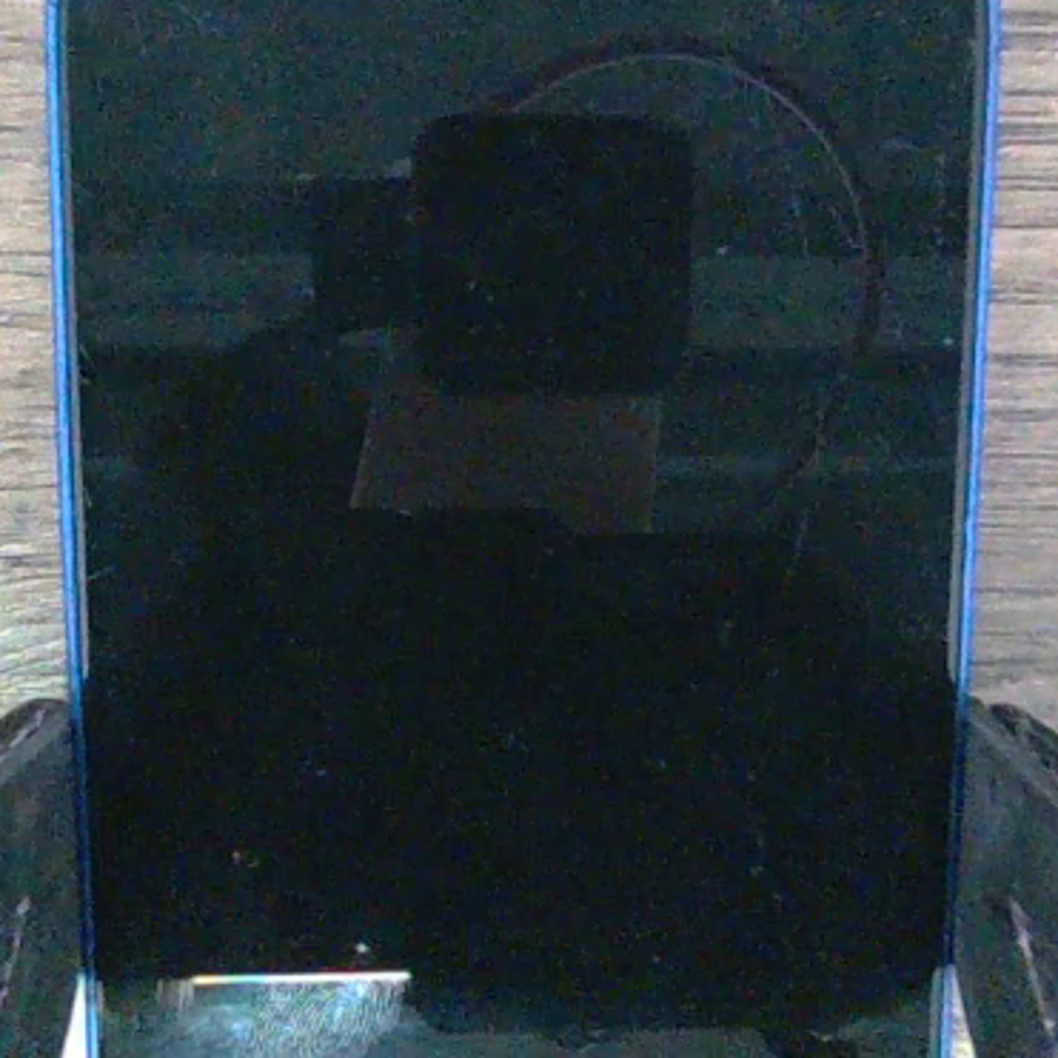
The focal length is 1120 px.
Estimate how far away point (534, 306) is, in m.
0.085
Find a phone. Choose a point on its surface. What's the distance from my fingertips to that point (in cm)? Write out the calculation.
Where the fingertips would meet: at (520, 775), depth ≈ 9.5 cm
Phone: at (523, 201), depth ≈ 8.4 cm
Forward = object depth − fingertip depth = 8.4 − 9.5 = -1.1 cm
Right of the fingertips ≈ 0.0 cm
Down from the fingertips ≈ -4.7 cm
Distance = √(forward² + right² + down²) = √((-1.1)² + 0.0² + (-4.7)²) = 4.8 cm
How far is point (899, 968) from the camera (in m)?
0.090
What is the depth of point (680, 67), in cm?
8.3
